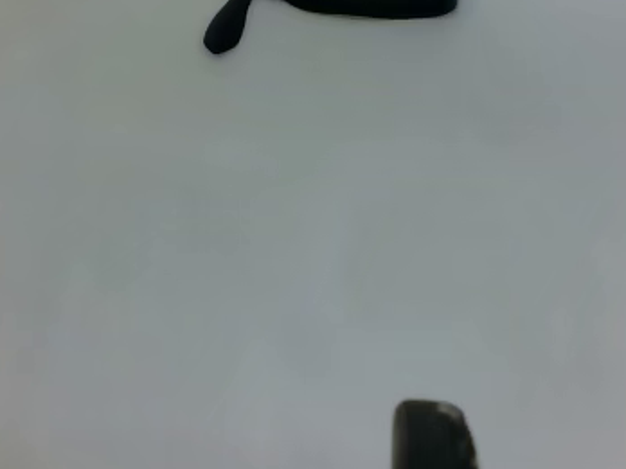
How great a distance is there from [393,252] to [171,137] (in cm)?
11.1

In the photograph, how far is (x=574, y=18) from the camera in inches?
19.32

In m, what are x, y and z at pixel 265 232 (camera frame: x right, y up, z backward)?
(-0.021, 0.001, -0.472)

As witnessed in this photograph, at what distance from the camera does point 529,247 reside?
465mm

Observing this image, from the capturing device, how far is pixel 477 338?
456 millimetres

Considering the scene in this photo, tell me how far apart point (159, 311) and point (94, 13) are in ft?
0.480

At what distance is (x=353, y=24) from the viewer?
0.496 metres

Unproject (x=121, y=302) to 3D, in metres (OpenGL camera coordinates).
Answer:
(-0.082, -0.029, -0.467)

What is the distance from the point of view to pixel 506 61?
487 mm

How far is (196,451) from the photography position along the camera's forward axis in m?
0.450

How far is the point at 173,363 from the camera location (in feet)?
1.508

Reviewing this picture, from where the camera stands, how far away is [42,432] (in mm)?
455

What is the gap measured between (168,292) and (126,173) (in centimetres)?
5.8

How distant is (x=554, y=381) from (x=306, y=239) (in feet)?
0.383

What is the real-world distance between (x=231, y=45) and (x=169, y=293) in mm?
118

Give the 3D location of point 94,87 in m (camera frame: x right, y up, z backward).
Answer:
(-0.100, 0.067, -0.494)

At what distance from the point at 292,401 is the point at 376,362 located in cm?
3.8

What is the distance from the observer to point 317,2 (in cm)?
49.7
